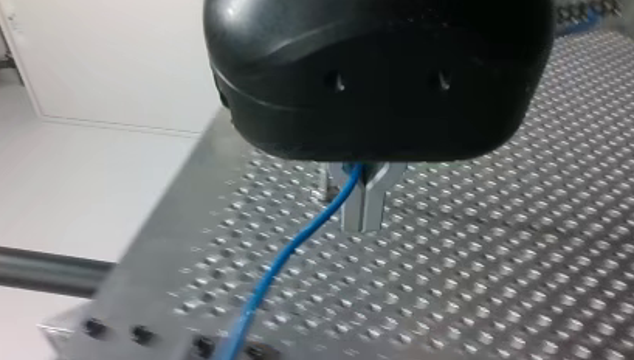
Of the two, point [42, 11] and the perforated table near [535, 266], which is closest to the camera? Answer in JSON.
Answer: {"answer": "perforated table near [535, 266]"}
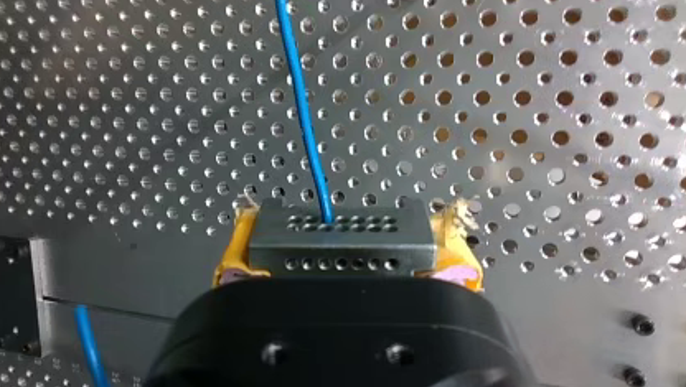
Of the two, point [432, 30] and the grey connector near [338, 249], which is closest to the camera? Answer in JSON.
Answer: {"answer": "grey connector near [338, 249]"}
